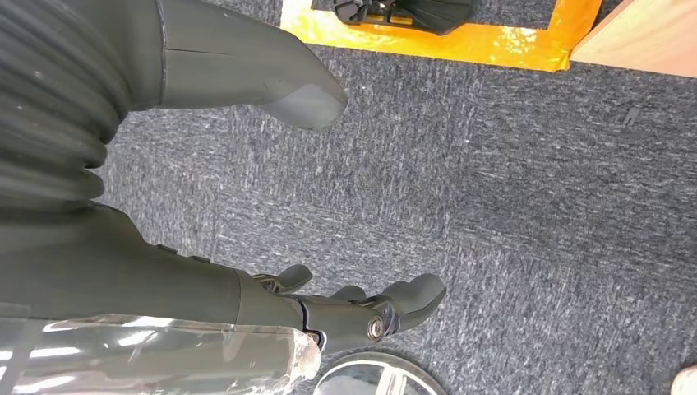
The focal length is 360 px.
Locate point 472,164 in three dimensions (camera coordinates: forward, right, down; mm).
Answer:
(599, 212, -64)

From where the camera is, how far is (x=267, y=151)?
720 millimetres

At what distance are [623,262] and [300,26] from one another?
68.1 cm

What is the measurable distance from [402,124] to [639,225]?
0.400m

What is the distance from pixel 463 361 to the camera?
0.659m

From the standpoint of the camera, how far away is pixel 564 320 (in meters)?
0.591

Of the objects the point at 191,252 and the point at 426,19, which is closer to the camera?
the point at 426,19

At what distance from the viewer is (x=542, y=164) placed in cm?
56.4

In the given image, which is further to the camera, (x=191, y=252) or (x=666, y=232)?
(x=191, y=252)

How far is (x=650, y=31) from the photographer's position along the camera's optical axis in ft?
1.217

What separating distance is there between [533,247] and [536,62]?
11.66 inches

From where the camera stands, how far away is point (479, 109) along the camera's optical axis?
0.582 meters

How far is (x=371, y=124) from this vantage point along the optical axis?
25.36 inches

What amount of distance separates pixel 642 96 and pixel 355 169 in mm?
452

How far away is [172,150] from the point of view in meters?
0.795

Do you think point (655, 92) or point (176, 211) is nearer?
point (655, 92)

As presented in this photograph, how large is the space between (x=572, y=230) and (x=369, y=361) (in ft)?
1.440

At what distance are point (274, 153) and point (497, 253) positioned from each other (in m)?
0.460

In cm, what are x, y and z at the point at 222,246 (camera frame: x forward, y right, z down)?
(79.5, -28.1, 9.9)

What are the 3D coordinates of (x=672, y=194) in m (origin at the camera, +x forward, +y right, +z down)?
(0.516, 0.479, -0.011)

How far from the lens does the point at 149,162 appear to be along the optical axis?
0.821m
